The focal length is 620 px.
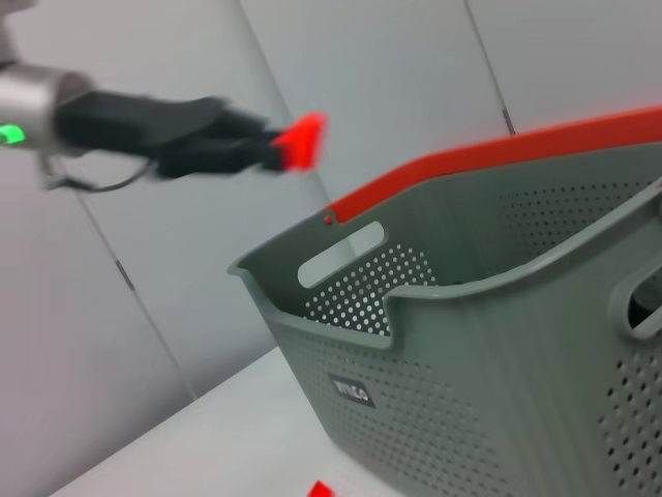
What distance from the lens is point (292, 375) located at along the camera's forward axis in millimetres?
761

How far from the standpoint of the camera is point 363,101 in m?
0.722

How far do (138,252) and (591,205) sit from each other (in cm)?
57.2

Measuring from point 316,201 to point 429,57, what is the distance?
1.238 ft

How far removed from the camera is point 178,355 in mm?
868

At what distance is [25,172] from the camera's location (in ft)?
2.533

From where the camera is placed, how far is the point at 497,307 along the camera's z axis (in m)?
0.298

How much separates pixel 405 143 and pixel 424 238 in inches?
4.39

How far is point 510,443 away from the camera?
33.0 centimetres

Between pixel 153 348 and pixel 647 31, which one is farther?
pixel 153 348

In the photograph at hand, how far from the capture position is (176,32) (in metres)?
0.831

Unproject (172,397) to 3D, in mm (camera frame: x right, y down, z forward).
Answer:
(-228, 201, 867)

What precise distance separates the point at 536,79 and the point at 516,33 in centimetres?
4.0

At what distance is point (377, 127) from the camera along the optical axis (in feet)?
2.377

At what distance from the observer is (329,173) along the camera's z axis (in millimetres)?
868

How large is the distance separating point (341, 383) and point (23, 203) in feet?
1.713

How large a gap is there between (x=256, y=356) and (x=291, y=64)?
1.354 ft

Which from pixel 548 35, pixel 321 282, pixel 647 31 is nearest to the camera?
pixel 647 31

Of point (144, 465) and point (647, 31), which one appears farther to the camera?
point (144, 465)

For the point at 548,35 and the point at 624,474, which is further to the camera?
the point at 548,35

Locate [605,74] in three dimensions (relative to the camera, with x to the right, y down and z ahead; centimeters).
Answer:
(19.6, -13.0, 46.4)

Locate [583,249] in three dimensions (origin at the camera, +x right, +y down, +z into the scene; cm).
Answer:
(11.6, -0.1, 29.8)

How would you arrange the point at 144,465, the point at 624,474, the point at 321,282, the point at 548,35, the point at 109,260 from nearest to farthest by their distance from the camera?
1. the point at 624,474
2. the point at 548,35
3. the point at 321,282
4. the point at 144,465
5. the point at 109,260
